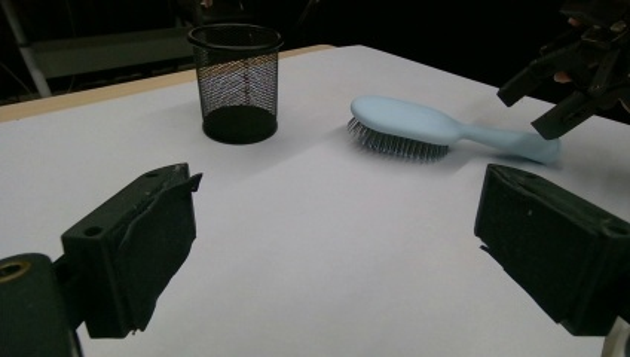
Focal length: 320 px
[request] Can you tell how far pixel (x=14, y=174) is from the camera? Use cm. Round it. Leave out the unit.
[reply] 27
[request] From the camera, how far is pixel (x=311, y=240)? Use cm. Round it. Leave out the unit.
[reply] 24
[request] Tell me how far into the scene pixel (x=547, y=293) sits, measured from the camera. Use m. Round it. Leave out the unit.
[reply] 0.08
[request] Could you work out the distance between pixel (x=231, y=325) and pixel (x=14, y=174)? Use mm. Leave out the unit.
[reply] 237
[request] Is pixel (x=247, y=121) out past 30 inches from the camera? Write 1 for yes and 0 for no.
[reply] 0
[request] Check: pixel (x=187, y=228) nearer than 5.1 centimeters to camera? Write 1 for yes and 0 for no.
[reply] 0
